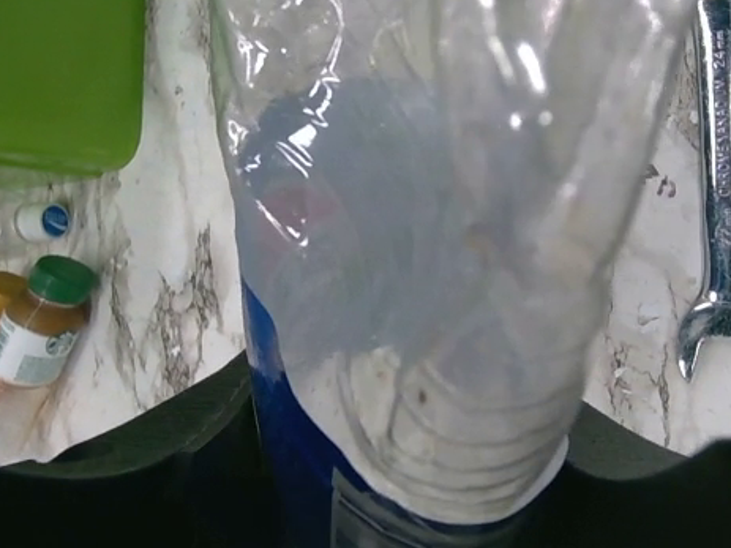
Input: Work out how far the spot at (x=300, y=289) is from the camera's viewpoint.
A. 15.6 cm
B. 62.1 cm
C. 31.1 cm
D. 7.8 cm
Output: D
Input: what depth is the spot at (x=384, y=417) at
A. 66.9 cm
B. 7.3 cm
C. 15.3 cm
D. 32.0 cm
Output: B
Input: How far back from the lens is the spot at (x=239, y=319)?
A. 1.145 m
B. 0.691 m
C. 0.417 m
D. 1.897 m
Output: C
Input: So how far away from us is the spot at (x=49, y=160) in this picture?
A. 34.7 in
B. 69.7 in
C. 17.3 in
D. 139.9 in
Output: C
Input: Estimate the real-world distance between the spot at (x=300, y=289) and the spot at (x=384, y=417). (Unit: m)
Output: 0.019 m
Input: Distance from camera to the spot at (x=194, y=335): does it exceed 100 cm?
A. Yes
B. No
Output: B
